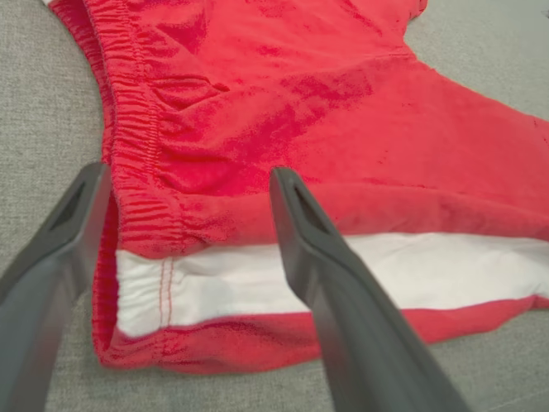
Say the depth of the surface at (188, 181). ~14.5 centimetres
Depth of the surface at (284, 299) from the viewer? ~13.9 centimetres
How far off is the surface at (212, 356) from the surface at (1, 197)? ~8.7 centimetres
